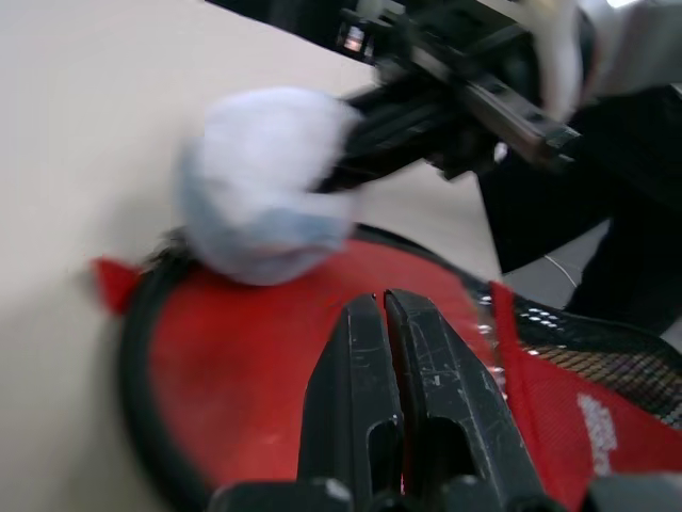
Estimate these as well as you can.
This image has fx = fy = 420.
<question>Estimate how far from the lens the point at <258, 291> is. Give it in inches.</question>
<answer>Estimated at 7 inches.</answer>
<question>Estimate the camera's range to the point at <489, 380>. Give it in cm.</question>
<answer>About 7 centimeters.</answer>
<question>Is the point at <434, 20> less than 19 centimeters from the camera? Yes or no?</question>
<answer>yes</answer>
